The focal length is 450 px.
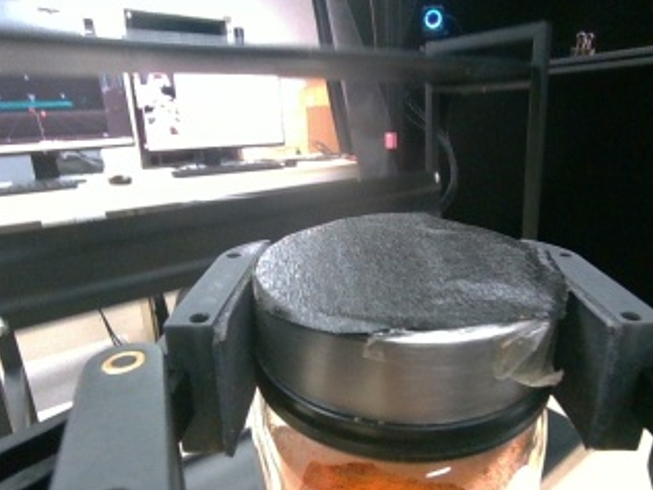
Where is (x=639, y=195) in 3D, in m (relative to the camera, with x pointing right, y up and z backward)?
(0.817, 0.129, -1.120)

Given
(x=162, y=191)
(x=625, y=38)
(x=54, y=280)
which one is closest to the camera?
(x=54, y=280)

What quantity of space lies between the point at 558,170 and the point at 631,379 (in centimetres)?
140.0

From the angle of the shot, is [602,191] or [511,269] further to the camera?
[602,191]

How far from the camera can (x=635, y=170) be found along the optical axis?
3.647 ft

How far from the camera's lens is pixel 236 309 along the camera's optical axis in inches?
3.08

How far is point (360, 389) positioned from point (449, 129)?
1.65 m

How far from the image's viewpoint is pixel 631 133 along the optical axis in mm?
1098

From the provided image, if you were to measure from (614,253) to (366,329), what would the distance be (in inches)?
55.00

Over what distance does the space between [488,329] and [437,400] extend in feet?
0.04

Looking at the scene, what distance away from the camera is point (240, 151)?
1.98 metres

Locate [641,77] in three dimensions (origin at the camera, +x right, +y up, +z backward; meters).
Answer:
(0.770, 0.409, -1.046)

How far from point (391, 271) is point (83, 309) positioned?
0.877 ft

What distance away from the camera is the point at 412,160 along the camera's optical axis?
1.65 meters

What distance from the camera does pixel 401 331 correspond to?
0.07 meters

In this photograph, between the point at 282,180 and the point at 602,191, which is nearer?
the point at 602,191

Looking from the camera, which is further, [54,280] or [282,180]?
[282,180]

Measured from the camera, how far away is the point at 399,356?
6.5cm

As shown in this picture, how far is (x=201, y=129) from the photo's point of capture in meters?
1.84

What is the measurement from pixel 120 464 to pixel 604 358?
70mm

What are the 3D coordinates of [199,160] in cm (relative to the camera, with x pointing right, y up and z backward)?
(-53.0, 35.5, -190.7)

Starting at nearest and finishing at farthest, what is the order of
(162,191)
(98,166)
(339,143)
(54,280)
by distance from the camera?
(54,280), (162,191), (98,166), (339,143)

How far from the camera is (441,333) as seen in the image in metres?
0.06
